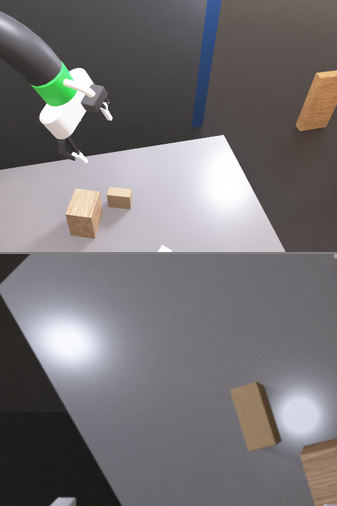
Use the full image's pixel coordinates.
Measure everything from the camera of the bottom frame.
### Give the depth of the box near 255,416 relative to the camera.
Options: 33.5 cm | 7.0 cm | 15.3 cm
33.5 cm

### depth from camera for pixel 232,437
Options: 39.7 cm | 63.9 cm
39.7 cm

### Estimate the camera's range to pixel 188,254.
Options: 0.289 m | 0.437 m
0.437 m

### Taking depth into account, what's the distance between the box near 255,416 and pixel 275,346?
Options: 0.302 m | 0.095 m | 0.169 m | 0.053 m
0.095 m

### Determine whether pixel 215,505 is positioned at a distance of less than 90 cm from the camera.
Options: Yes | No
Yes

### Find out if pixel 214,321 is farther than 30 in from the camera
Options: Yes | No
No

